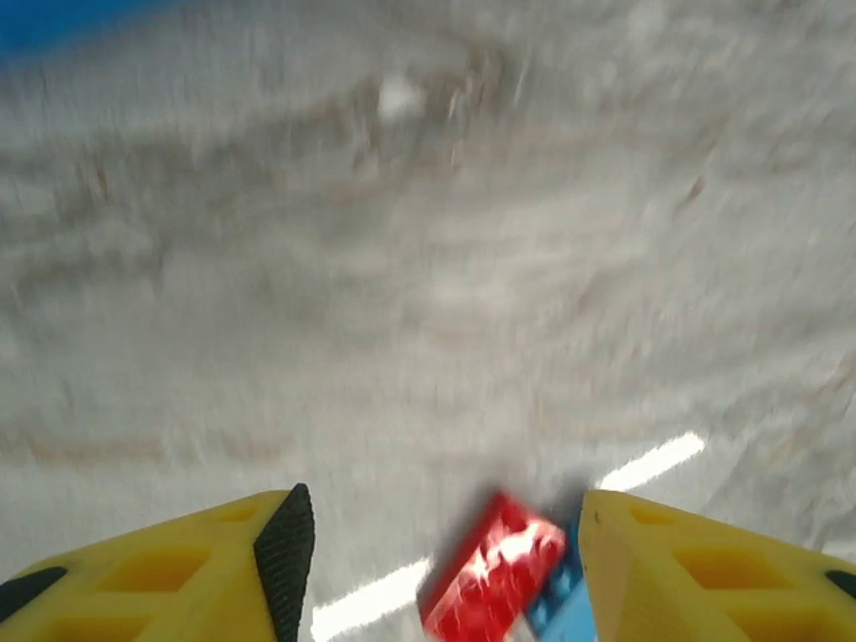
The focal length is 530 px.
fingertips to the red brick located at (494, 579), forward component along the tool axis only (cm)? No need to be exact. 8 centimeters.
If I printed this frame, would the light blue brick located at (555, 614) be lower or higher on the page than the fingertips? Lower.
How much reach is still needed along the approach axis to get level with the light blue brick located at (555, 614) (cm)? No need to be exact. 7 centimeters.
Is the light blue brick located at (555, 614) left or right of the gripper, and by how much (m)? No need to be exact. Right 0.05 meters.
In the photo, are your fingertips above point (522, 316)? No.
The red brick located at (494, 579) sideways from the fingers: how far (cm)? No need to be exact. Right 2 centimeters.
